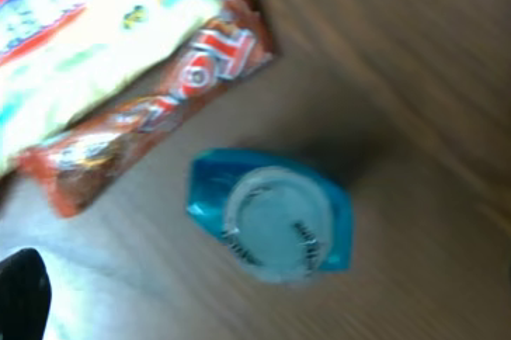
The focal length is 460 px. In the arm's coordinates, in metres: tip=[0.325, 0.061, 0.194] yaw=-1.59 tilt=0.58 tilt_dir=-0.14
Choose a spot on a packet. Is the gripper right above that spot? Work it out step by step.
Packet: at (73, 165)
Where the gripper would land: (253, 241)
Gap right in the picture: about -0.103 m
Gap up in the picture: about 0.029 m
Picture right, in the arm's axes = (cos(yaw), sin(yaw)) = (cos(-1.59), sin(-1.59)) = (-0.019, -1.000)
Picture up, in the arm's axes = (-sin(yaw), cos(yaw)) = (1.000, -0.019)
Move = gap right * picture right + gap up * picture up = -0.103 * (-0.019, -1.000) + 0.029 * (1.000, -0.019) = (0.031, 0.102) m
New position = tip + move = (0.325, 0.061) + (0.031, 0.102) = (0.356, 0.163) m
Distance to move = sqrt(0.031^2 + 0.102^2) = 0.107 m
Lined up (within 0.02 m)? 0.107 >= 0.02, so no
